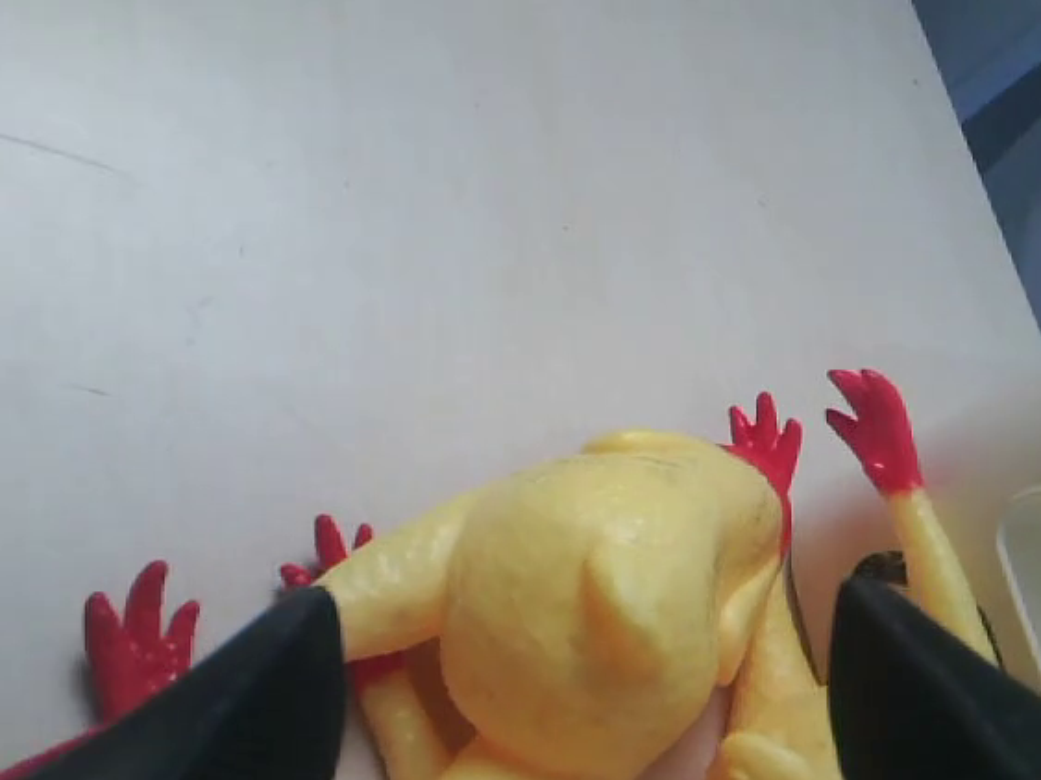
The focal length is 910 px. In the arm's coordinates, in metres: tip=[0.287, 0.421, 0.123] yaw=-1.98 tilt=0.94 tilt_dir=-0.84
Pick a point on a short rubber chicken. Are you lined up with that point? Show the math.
Short rubber chicken: at (588, 590)
Going straight down, the gripper lands at: (290, 745)
Offset right in the image: about 0.036 m
Offset up in the image: about 0.027 m
Image right, in the arm's axes = (cos(yaw), sin(yaw)) = (cos(-1.98), sin(-1.98)) = (-0.398, -0.917)
Image up, in the arm's axes = (-sin(yaw), cos(yaw)) = (0.917, -0.398)
Move = offset right * image right + offset up * image up = 0.036 * (-0.398, -0.917) + 0.027 * (0.917, -0.398) = (0.010, -0.044) m
Target = tip + move = (0.287, 0.421) + (0.010, -0.044) = (0.297, 0.377) m
Distance to move = sqrt(0.010^2 + (-0.044)^2) = 0.045 m
Lined up (within 0.02 m)? 0.045 >= 0.02, so no
